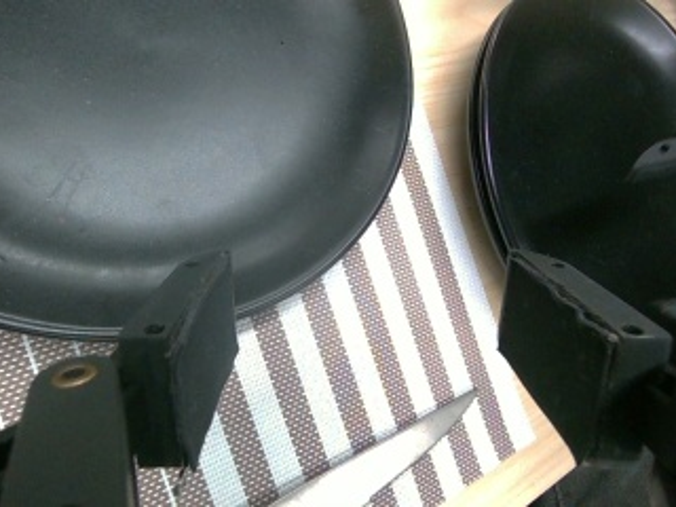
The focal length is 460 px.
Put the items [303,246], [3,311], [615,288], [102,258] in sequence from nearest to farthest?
[3,311] < [102,258] < [303,246] < [615,288]

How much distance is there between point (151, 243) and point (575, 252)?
0.21 meters

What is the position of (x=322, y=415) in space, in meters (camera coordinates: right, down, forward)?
(-0.007, 0.064, 0.183)

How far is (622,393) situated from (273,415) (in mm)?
131

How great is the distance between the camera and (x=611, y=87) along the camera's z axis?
0.28 meters

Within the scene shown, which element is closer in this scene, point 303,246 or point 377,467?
point 303,246

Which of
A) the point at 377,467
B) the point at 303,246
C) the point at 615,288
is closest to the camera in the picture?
the point at 303,246

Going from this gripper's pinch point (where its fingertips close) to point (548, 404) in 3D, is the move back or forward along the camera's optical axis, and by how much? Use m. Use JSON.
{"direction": "back", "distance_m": 0.030}

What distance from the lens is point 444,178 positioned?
229 mm

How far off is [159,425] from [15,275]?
0.291 ft

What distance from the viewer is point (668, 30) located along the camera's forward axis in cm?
27.8

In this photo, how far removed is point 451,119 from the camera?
9.32 inches

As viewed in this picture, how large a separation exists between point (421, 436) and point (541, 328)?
0.13 meters

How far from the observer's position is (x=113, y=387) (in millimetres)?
62

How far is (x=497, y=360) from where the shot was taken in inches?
8.96

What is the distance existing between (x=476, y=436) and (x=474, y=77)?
16.5 centimetres

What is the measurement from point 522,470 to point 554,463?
2.3cm

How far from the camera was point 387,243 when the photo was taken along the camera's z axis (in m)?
0.21

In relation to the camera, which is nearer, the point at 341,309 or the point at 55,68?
the point at 55,68

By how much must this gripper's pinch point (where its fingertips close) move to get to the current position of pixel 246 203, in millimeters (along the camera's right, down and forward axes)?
(-40, -26, 57)

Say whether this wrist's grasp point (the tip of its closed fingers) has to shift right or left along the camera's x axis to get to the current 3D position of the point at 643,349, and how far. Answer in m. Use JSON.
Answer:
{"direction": "right", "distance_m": 0.038}

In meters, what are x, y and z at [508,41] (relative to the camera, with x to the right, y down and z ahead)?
(0.081, -0.101, 0.220)

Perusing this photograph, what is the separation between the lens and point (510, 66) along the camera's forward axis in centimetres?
22.7

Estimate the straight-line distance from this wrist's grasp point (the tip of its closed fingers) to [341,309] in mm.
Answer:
81

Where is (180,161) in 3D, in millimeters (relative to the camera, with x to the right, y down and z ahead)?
(-57, -33, 164)

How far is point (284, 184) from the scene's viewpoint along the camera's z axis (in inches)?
6.99
